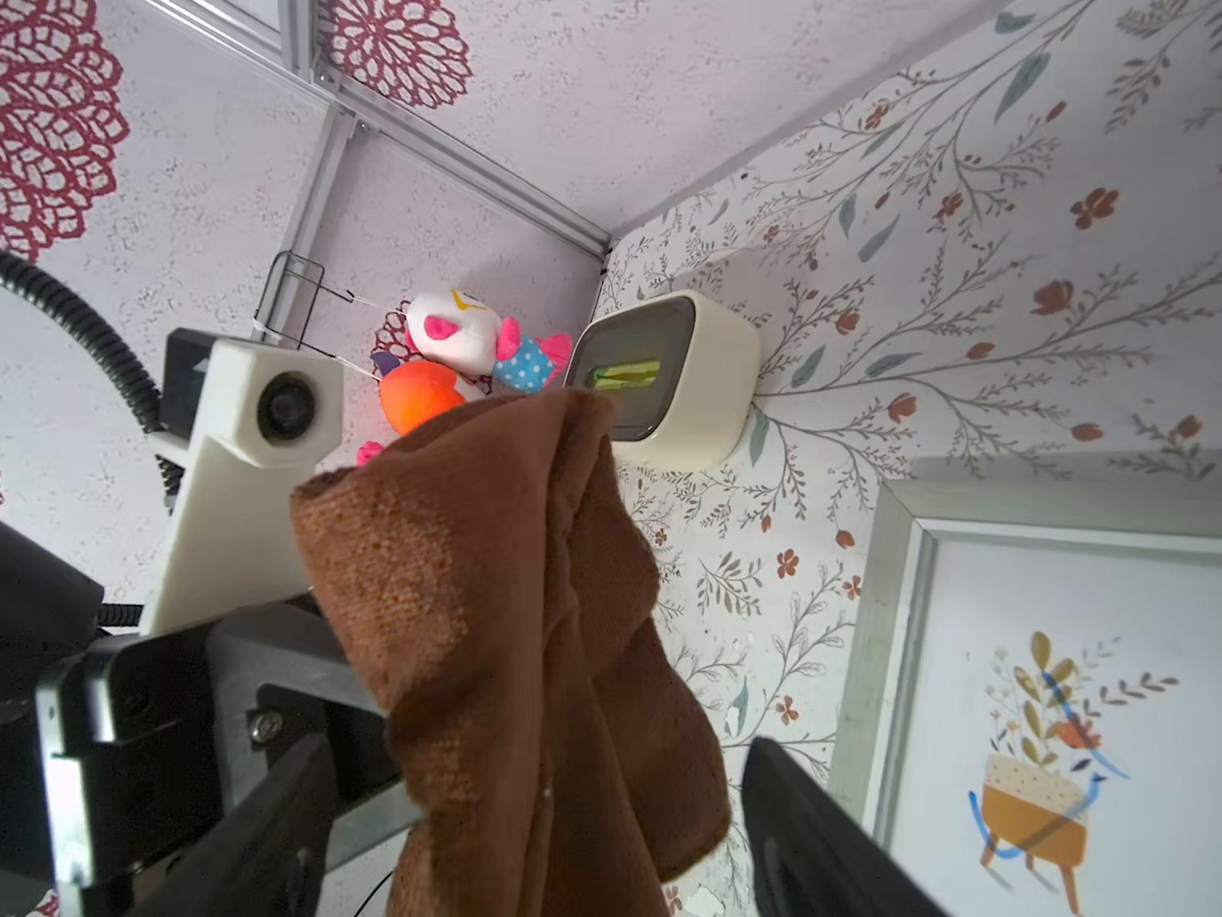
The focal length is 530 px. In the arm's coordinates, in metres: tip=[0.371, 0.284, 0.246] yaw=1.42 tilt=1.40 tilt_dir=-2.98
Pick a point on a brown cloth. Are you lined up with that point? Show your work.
Brown cloth: at (477, 552)
Going straight down, the gripper lands at: (1155, 882)
Offset right in the picture ≈ 0.014 m, ignoring height (the point only appears left of the landing spot because of the viewpoint)
Offset up in the picture ≈ 0.028 m
Picture right, in the arm's axes = (cos(yaw), sin(yaw)) = (cos(1.42), sin(1.42)) = (0.150, 0.989)
Picture up, in the arm's axes = (-sin(yaw), cos(yaw)) = (-0.989, 0.150)
Move = offset right * picture right + offset up * picture up = 0.014 * (0.150, 0.989) + 0.028 * (-0.989, 0.150) = (-0.026, 0.018) m
Goal = tip + move = (0.371, 0.284) + (-0.026, 0.018) = (0.345, 0.302) m
Length of the move = sqrt((-0.026)^2 + 0.018^2) = 0.032 m
Lined up (within 0.02 m)? 0.032 >= 0.02, so no
